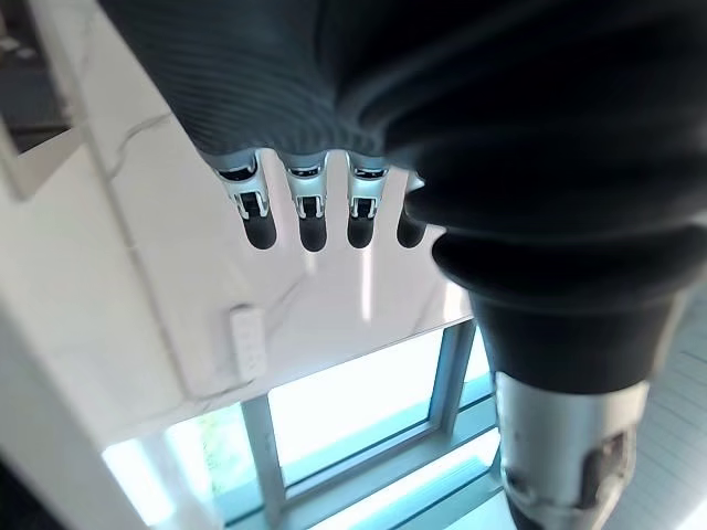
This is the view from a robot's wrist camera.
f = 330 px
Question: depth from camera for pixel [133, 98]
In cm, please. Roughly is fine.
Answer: 53 centimetres

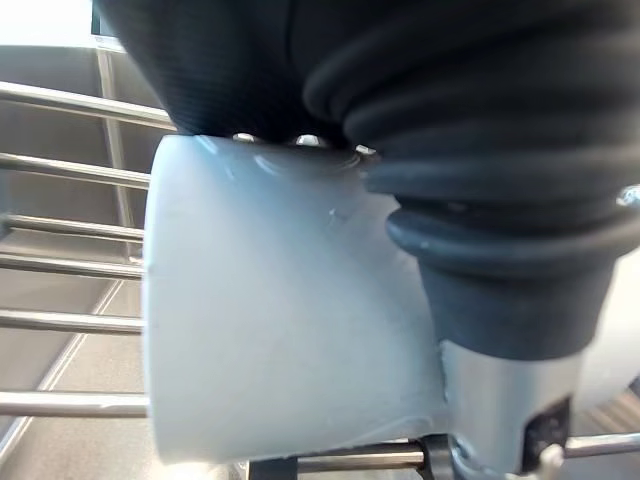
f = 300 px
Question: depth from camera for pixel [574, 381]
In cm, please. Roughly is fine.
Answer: 6 centimetres

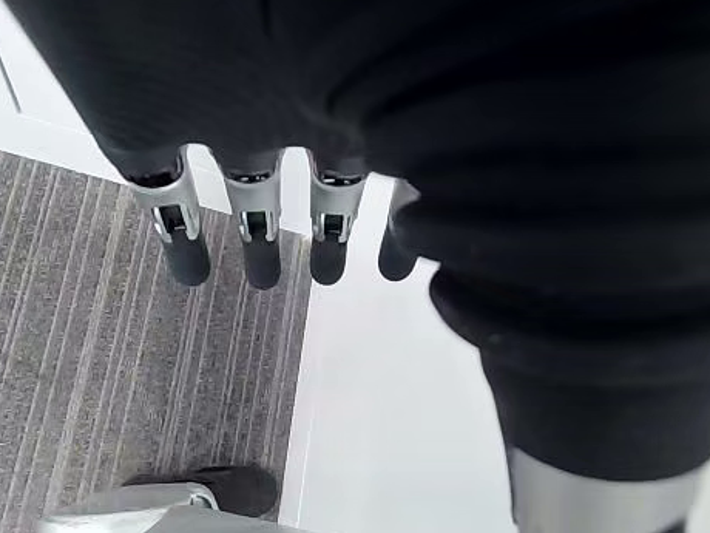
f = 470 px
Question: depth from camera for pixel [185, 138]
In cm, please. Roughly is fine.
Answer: 8 centimetres

